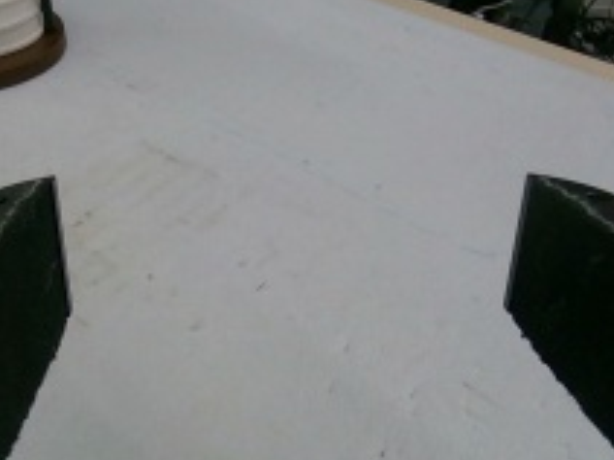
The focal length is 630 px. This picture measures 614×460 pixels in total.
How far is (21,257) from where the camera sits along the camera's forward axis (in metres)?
0.094

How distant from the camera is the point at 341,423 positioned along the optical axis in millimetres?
209

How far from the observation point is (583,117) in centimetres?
37.5

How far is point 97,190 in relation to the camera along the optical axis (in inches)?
11.23

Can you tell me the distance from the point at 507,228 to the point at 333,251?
0.272ft

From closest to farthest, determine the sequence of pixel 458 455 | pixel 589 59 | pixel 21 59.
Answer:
pixel 458 455 < pixel 21 59 < pixel 589 59

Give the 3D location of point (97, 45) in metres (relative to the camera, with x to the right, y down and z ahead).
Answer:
(-0.133, -0.117, 0.390)

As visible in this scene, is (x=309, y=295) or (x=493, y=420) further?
(x=309, y=295)

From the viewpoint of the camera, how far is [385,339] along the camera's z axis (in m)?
0.238

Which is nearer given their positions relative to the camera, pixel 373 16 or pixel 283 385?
pixel 283 385

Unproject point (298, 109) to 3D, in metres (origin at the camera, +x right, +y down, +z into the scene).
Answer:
(-0.006, -0.067, 0.354)

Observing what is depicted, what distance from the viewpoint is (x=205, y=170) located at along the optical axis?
30.5 cm

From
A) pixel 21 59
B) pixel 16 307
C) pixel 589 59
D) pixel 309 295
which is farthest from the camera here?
pixel 589 59

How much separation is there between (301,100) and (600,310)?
28.4 centimetres

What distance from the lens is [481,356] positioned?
9.34 inches

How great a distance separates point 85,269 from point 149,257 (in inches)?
1.04

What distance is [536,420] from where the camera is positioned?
0.219m

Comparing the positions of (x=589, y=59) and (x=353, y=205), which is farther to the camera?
(x=589, y=59)

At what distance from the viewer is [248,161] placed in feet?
1.029

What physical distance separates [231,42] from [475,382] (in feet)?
0.902

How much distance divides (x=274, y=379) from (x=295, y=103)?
0.611ft

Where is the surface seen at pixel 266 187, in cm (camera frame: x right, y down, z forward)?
(-2.0, -2.0, 29.9)

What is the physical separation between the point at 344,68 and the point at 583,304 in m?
0.317
